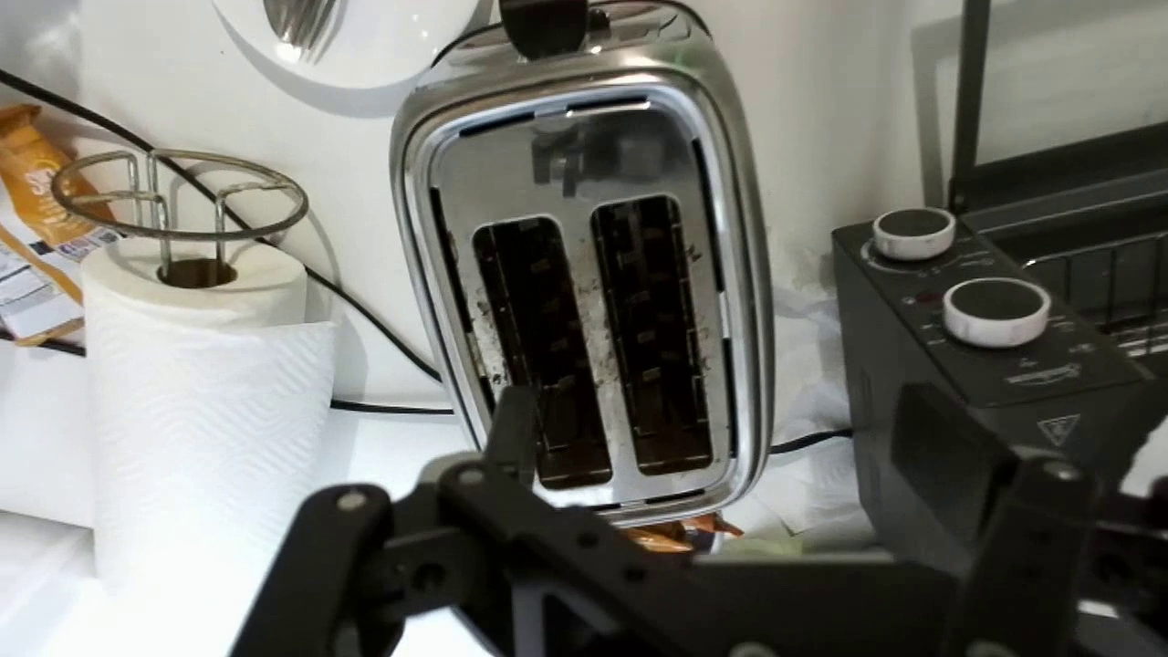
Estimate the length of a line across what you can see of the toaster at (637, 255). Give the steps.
True span ≈ 14.6 cm
Endpoints: (415, 289), (764, 237)
Span in pixels = √((764 - 415)² + (289 - 237)²) = 353 px
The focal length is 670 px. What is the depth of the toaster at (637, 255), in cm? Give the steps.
Distance from the camera = focal length × true span / span in pixels = 670 × 14.6 / 353 = 27.7 cm
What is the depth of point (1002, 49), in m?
0.395
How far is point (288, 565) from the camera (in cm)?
9.3
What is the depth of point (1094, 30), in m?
0.390
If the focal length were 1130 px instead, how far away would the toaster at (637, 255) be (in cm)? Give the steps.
Distance from the camera = focal length × true span / span in pixels = 1130 × 14.6 / 353 = 46.7 cm
